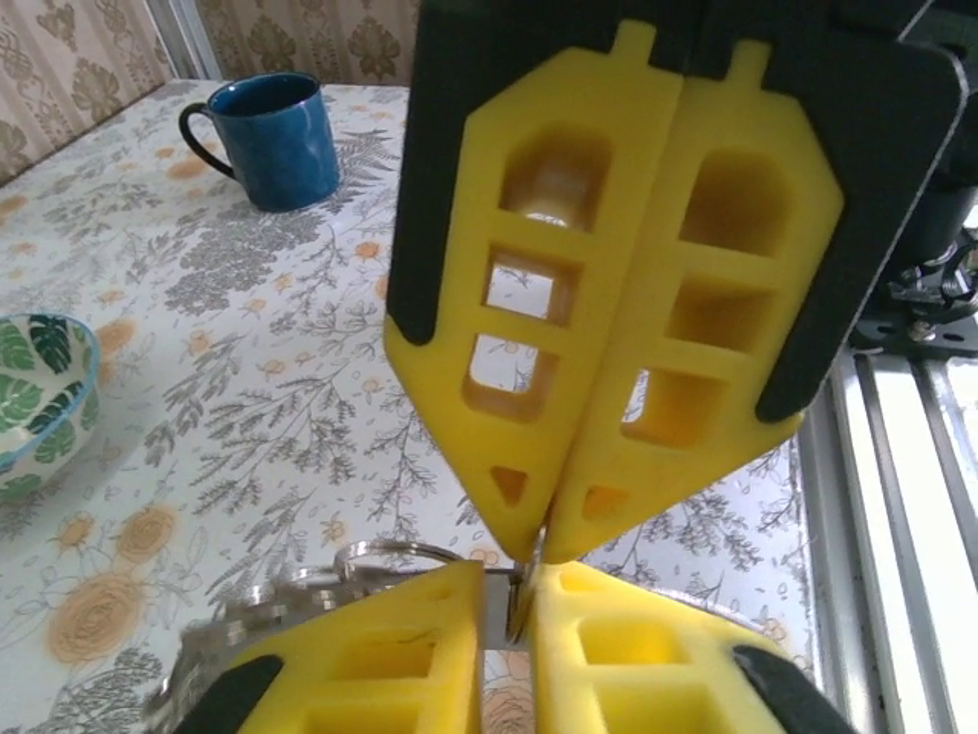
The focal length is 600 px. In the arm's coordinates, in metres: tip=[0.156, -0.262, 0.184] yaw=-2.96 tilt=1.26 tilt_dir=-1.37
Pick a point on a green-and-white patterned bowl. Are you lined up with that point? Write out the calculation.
Green-and-white patterned bowl: pixel (49, 352)
Where the gripper would land if lowered vertically: (505, 585)
Offset right in the image ~ -0.273 m
Offset up in the image ~ 0.212 m
Image right, in the arm's axes = (cos(yaw), sin(yaw)) = (cos(-2.96), sin(-2.96)) = (-0.984, -0.181)
Image up, in the arm's axes = (-sin(yaw), cos(yaw)) = (0.181, -0.984)
Move = offset right * image right + offset up * image up = -0.273 * (-0.984, -0.181) + 0.212 * (0.181, -0.984) = (0.307, -0.159) m
New position = tip + move = (0.156, -0.262) + (0.307, -0.159) = (0.463, -0.421) m
Distance to move = sqrt(0.307**2 + (-0.159)**2) = 0.346 m
Lined up (within 0.02 m)? 0.346 >= 0.02, so no
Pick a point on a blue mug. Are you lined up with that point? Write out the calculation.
Blue mug: pixel (269, 118)
Where the gripper would land if lowered vertically: (505, 585)
Offset right in the image ~ -0.175 m
Offset up in the image ~ 0.403 m
Image right, in the arm's axes = (cos(yaw), sin(yaw)) = (cos(-2.96), sin(-2.96)) = (-0.984, -0.181)
Image up, in the arm's axes = (-sin(yaw), cos(yaw)) = (0.181, -0.984)
Move = offset right * image right + offset up * image up = -0.175 * (-0.984, -0.181) + 0.403 * (0.181, -0.984) = (0.245, -0.365) m
New position = tip + move = (0.156, -0.262) + (0.245, -0.365) = (0.401, -0.627) m
Distance to move = sqrt(0.245**2 + (-0.365)**2) = 0.440 m
Lined up (within 0.02 m)? 0.440 >= 0.02, so no
